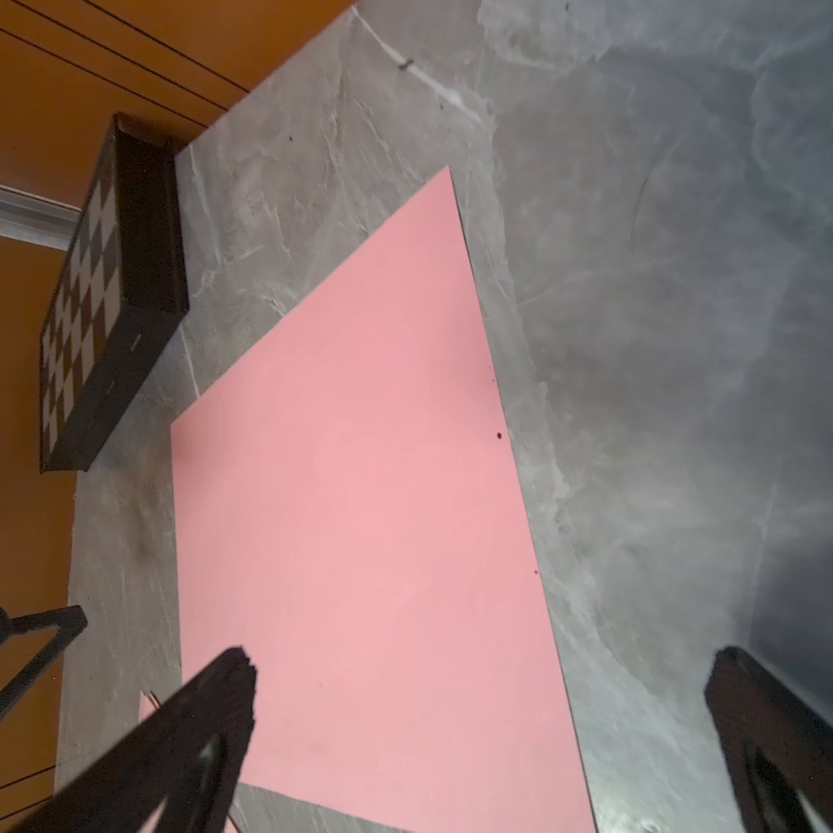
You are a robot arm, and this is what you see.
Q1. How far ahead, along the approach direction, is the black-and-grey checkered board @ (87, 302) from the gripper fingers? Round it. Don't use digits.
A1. thirty-one centimetres

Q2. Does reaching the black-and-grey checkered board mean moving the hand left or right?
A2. left

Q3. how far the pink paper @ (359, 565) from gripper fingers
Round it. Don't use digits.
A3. eleven centimetres

